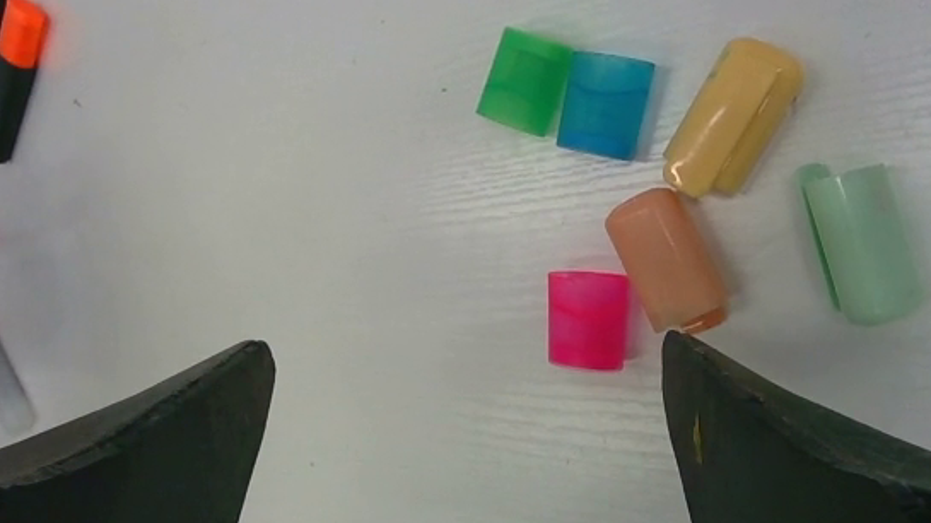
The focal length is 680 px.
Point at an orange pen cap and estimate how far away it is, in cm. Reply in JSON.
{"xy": [24, 28], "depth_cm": 38.0}
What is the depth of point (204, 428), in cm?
11.3
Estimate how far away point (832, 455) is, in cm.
8.0
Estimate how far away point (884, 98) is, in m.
0.177
